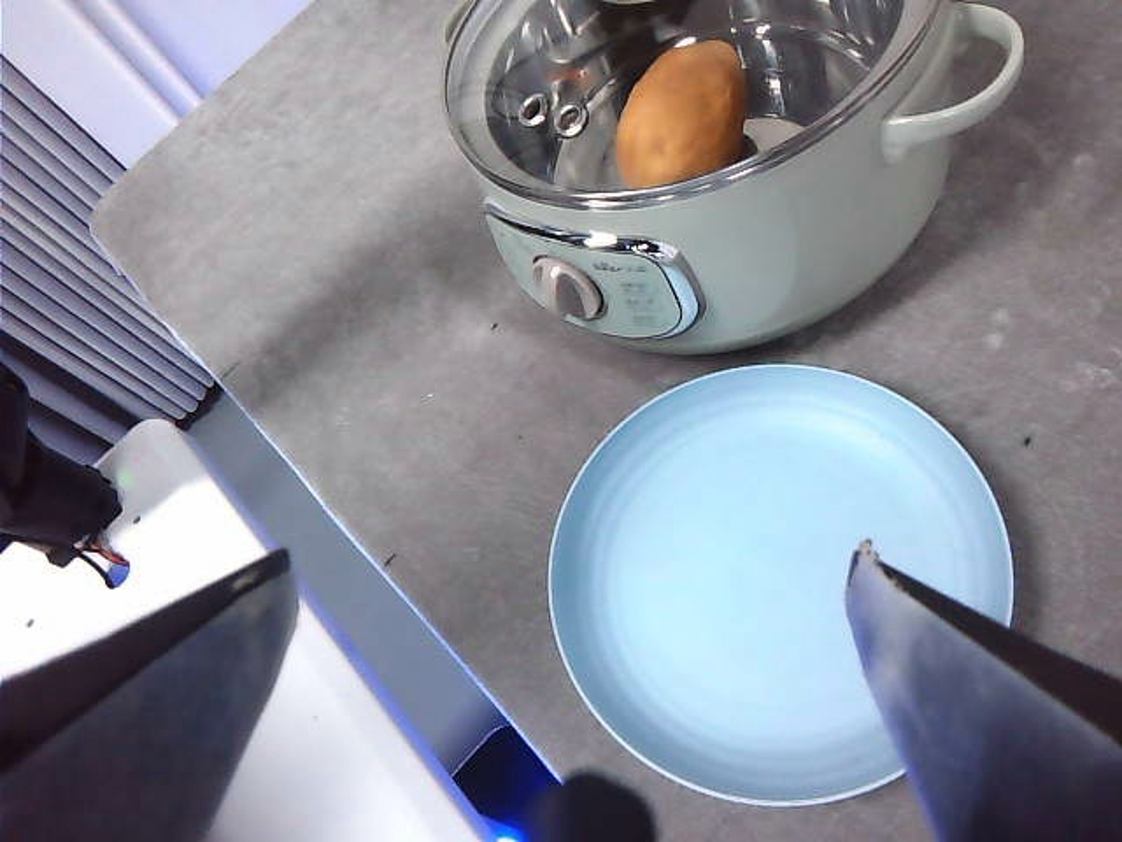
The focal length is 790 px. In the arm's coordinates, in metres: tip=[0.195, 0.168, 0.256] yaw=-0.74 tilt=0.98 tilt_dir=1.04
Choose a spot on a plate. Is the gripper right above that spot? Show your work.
Plate: pixel (781, 581)
Spot straight below the gripper: (736, 786)
Error right in the picture ≈ 0.029 m
Error up in the picture ≈ 0.084 m
Picture right, in the arm's axes = (cos(yaw), sin(yaw)) = (cos(-0.74), sin(-0.74)) = (0.738, -0.674)
Picture up, in the arm's axes = (-sin(yaw), cos(yaw)) = (0.674, 0.738)
Move = error right * picture right + error up * picture up = 0.029 * (0.738, -0.674) + 0.084 * (0.674, 0.738) = (0.078, 0.042) m
Target = tip + move = (0.195, 0.168) + (0.078, 0.042) = (0.273, 0.210) m
Length of the move = sqrt(0.078^2 + 0.042^2) = 0.089 m
Lined up (within 0.02 m)? 0.089 >= 0.02, so no
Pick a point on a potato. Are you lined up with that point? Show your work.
Potato: pixel (682, 114)
Spot straight below the gripper: (736, 786)
Error right in the picture ≈ 0.016 m (measured in the arm's xy plane; from this camera angle, the point appears left of the landing spot)
Error up in the picture ≈ 0.284 m
Picture right, in the arm's axes = (cos(yaw), sin(yaw)) = (cos(-0.74), sin(-0.74)) = (0.738, -0.674)
Picture up, in the arm's axes = (-sin(yaw), cos(yaw)) = (0.674, 0.738)
Move = error right * picture right + error up * picture up = 0.016 * (0.738, -0.674) + 0.284 * (0.674, 0.738) = (0.203, 0.199) m
Target = tip + move = (0.195, 0.168) + (0.203, 0.199) = (0.398, 0.367) m
Length of the move = sqrt(0.203^2 + 0.199^2) = 0.284 m
Lined up (within 0.02 m)? 0.284 >= 0.02, so no
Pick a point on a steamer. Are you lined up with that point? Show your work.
Steamer: pixel (737, 195)
Spot straight below the gripper: (736, 786)
Error right in the picture ≈ 0.035 m
Error up in the picture ≈ 0.200 m
Picture right, in the arm's axes = (cos(yaw), sin(yaw)) = (cos(-0.74), sin(-0.74)) = (0.738, -0.674)
Picture up, in the arm's axes = (-sin(yaw), cos(yaw)) = (0.674, 0.738)
Move = error right * picture right + error up * picture up = 0.035 * (0.738, -0.674) + 0.200 * (0.674, 0.738) = (0.161, 0.124) m
Target = tip + move = (0.195, 0.168) + (0.161, 0.124) = (0.356, 0.292) m
Length of the move = sqrt(0.161^2 + 0.124^2) = 0.203 m
Lined up (within 0.02 m)? 0.203 >= 0.02, so no
